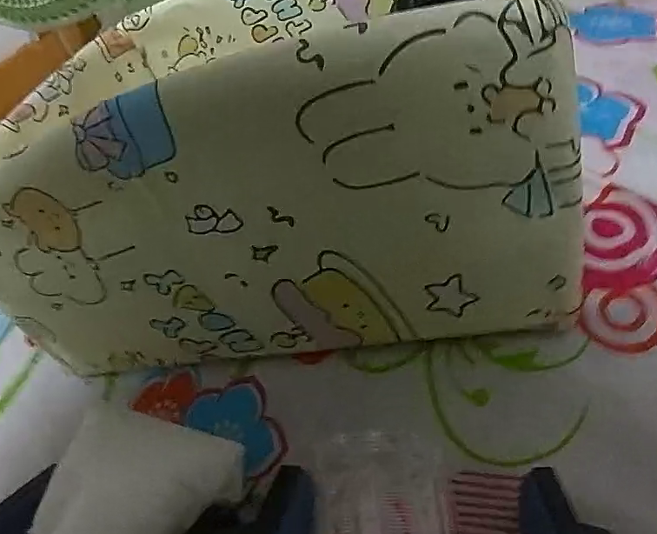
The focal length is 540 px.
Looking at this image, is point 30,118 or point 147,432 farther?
point 30,118

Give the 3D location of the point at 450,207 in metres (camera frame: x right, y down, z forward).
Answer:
(0.027, -0.014, 0.118)

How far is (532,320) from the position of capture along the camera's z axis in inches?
5.44

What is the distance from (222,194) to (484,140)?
0.061 m

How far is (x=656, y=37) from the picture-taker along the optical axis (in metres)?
0.273

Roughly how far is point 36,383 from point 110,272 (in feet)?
0.375

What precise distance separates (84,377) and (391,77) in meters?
0.179

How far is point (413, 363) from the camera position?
0.504 feet

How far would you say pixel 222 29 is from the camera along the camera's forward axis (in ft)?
0.786

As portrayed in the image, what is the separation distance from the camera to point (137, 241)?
0.455 feet

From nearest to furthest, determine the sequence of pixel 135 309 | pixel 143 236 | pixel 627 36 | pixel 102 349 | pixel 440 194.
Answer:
pixel 440 194 → pixel 143 236 → pixel 135 309 → pixel 102 349 → pixel 627 36

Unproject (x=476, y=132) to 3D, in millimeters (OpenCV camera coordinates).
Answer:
(29, -28, 103)

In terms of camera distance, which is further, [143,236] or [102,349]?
[102,349]

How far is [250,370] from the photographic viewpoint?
0.175 m

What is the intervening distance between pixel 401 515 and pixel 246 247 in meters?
0.078

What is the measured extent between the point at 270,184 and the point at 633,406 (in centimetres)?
10.7

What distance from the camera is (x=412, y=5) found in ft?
0.525

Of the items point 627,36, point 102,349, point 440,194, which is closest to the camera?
point 440,194

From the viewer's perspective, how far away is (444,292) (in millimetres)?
137

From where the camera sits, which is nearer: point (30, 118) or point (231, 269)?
point (231, 269)

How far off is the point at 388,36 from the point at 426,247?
0.054 m

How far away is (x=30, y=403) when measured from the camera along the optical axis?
0.695 ft

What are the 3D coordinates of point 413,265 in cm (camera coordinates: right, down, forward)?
(2.1, 0.0, 13.2)
